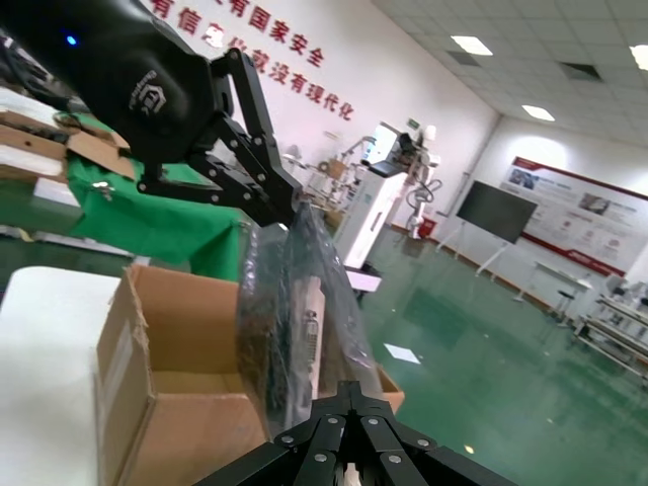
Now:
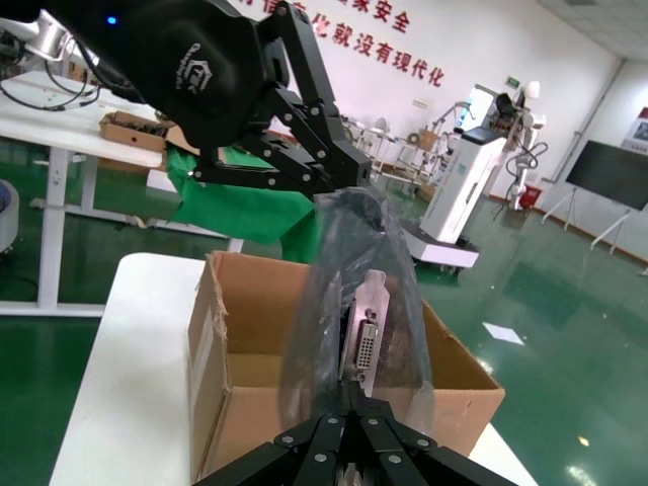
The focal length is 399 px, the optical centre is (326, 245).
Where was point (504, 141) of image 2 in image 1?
[405, 176]
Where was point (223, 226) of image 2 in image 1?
[127, 242]
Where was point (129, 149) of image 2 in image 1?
[21, 154]
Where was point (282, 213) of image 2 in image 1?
[194, 231]
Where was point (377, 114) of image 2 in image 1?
[289, 141]
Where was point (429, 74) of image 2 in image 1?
[340, 108]
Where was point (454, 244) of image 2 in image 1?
[359, 269]
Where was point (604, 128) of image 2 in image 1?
[487, 171]
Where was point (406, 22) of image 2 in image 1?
[320, 58]
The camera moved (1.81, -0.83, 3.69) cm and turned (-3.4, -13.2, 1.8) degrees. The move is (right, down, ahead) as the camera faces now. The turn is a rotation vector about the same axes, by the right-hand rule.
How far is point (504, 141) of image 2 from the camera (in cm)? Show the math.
Match in image 1: (405, 176)
Lens distortion: small
With the camera's turn undone = (405, 176) rotated by (3.4, 13.2, -1.8) degrees = (506, 141)
Disparity in x = 506 − 504 = 2 px, too small to triangulate
Depth ≈ 286.3 cm
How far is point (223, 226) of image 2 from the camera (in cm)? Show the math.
Match in image 1: (127, 242)
Lens distortion: small
With the camera's turn undone = (127, 242) rotated by (3.4, 13.2, -1.8) degrees = (231, 224)
Disparity in x = 231 − 223 = 8 px, too small to triangulate
Depth ≈ 141.9 cm
